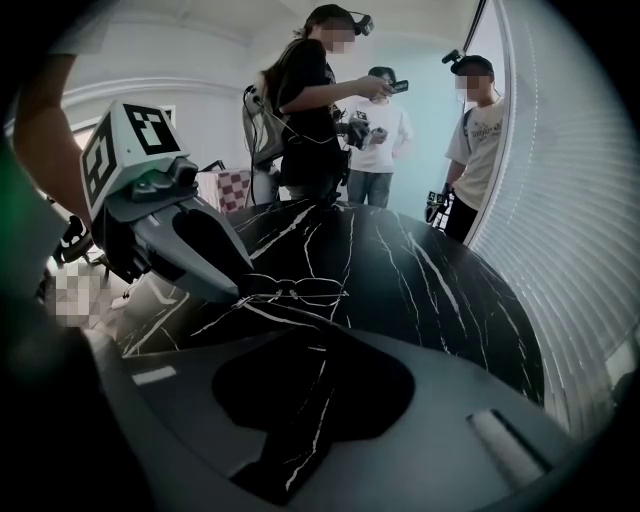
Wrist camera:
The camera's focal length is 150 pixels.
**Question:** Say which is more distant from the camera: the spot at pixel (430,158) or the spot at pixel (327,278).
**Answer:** spot at pixel (430,158)

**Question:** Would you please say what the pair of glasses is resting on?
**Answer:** The glasses are resting on the black marble-patterned table.

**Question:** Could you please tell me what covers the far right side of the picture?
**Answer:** White window blinds.

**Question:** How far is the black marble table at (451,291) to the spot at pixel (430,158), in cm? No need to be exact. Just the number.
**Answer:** 151

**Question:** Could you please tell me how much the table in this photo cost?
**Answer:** Sorry, the photo can't show that.

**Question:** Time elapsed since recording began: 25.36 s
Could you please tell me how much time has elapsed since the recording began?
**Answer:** 25.36 seconds.

